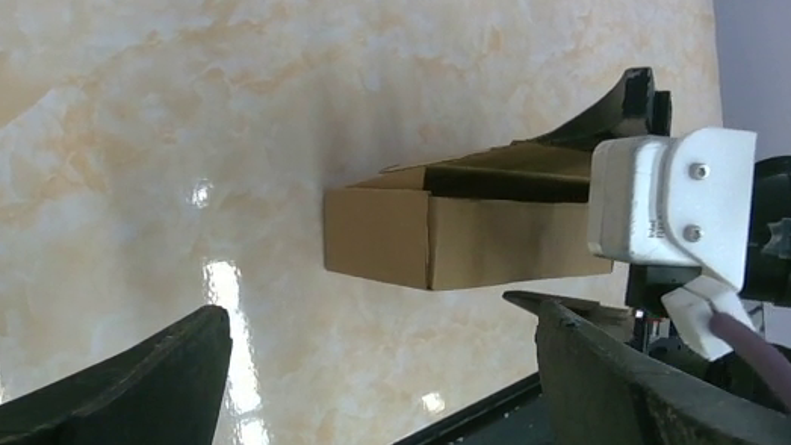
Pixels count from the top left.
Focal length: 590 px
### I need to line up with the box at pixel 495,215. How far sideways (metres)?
right by 0.062 m

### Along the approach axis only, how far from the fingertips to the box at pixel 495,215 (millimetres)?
around 139 mm

